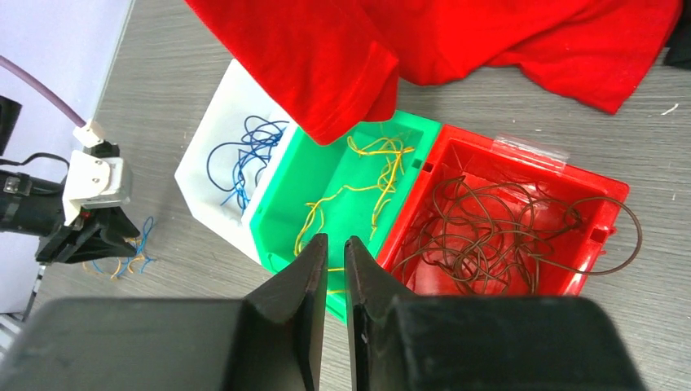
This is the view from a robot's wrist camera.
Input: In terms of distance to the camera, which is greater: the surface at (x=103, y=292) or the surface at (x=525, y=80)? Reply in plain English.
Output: I'd go with the surface at (x=103, y=292).
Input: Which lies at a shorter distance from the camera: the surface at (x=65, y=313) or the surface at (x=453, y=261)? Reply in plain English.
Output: The surface at (x=65, y=313), it seems.
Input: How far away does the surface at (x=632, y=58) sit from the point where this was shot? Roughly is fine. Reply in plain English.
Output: The depth is 273 millimeters.
